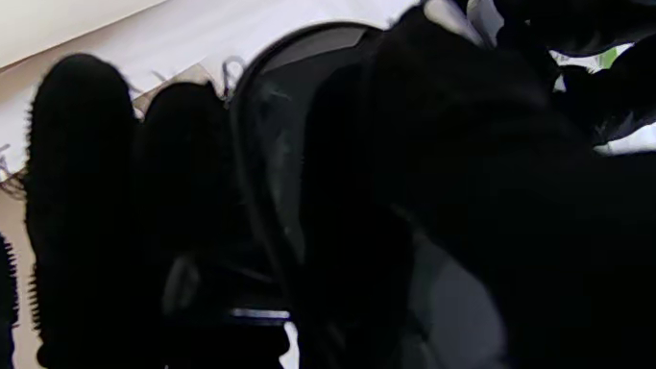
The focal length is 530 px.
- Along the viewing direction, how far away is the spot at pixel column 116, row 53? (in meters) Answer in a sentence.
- Along the camera's viewing axis, the spot at pixel column 116, row 53 is 0.447 meters out.
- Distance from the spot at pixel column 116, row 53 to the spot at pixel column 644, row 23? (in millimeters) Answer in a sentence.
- The segment joining the spot at pixel column 644, row 23 and the spot at pixel column 116, row 53 has a length of 398 millimeters.
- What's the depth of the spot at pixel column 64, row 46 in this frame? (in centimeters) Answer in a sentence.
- In this image, the depth of the spot at pixel column 64, row 46 is roughly 42.3 centimeters.
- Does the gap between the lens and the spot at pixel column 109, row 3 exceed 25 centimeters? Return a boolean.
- True
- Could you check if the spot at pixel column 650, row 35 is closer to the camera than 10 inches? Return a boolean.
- True
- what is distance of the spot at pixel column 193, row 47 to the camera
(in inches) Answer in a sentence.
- The range from the camera to the spot at pixel column 193, row 47 is 19.7 inches.
